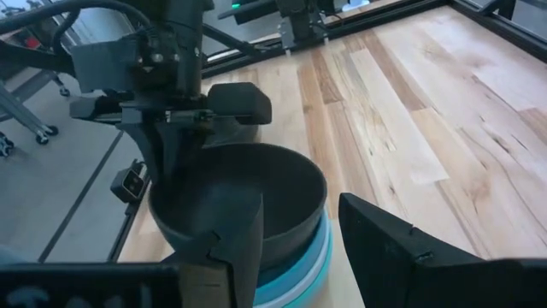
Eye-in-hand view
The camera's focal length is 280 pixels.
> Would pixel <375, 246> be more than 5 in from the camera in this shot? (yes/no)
no
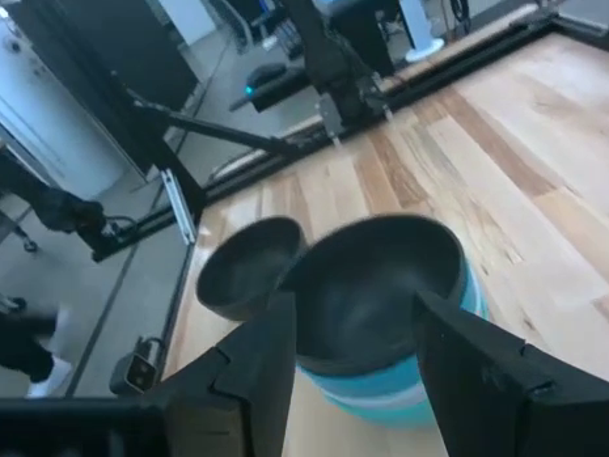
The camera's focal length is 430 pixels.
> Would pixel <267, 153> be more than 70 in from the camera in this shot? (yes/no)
no
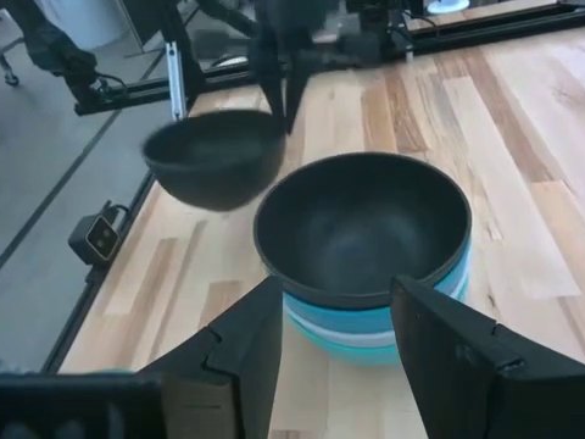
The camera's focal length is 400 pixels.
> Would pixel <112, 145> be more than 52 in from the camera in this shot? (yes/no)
yes
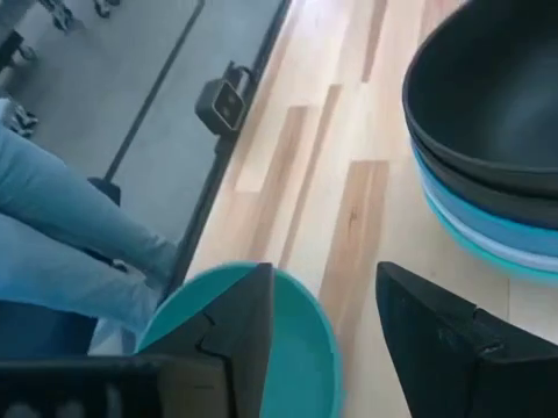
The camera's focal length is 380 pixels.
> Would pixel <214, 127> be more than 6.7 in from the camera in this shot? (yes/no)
yes
